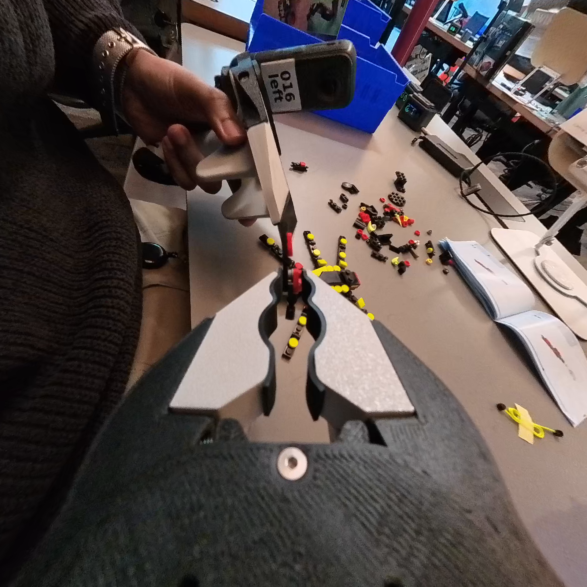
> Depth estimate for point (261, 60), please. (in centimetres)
21.0 cm
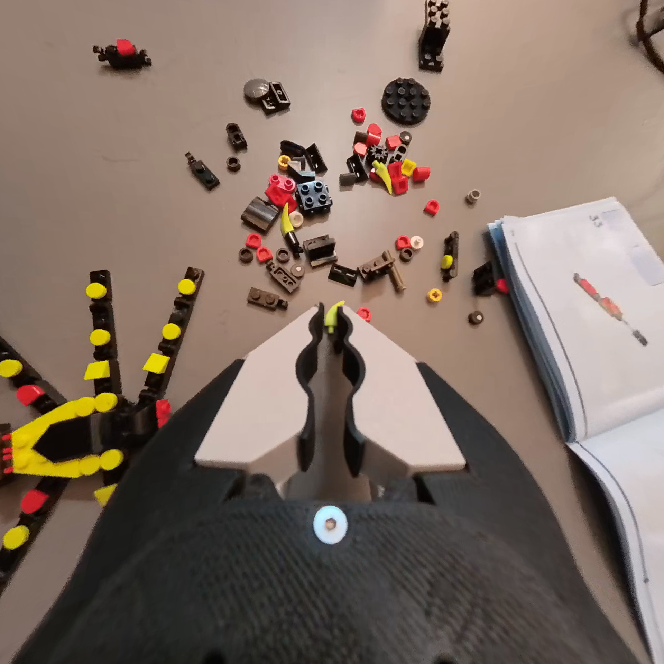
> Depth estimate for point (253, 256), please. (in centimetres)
15.7 cm
